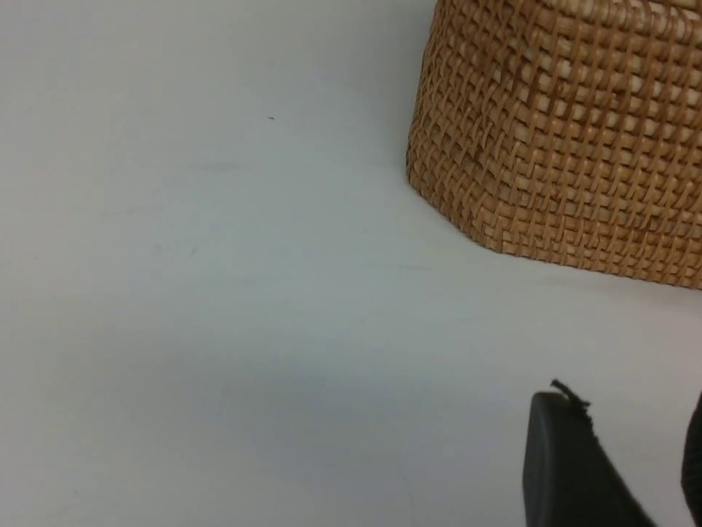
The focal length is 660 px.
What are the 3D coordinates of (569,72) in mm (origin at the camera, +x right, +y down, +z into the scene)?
(80, -70, 241)

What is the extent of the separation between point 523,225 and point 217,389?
0.487ft

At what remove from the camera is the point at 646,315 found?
0.953 feet

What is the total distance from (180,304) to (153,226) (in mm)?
46

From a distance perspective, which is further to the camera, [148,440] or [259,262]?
[259,262]

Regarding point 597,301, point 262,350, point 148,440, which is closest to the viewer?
point 148,440

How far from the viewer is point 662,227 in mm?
281

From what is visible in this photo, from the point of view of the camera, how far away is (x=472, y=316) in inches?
10.83

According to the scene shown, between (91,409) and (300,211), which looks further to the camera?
(300,211)

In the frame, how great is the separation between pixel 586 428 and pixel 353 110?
299 mm

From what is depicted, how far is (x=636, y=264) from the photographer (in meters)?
0.296

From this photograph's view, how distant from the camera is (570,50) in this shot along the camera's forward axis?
0.774 feet

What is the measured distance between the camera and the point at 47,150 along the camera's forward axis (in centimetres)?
31.1

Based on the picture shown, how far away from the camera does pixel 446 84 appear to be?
11.39 inches

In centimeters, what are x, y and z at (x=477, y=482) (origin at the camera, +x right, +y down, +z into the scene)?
(4.3, 7.4, 22.2)

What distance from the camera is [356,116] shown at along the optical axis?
36.8 centimetres

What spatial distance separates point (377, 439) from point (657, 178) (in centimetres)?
15.4

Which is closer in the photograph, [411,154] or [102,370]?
[102,370]

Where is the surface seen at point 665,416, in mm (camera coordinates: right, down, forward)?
(122, 59, 252)

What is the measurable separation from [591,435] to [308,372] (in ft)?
0.523

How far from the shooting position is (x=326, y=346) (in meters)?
0.253

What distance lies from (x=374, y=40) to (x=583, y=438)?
15.03 inches

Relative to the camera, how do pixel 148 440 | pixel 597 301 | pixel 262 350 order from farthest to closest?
pixel 597 301, pixel 262 350, pixel 148 440
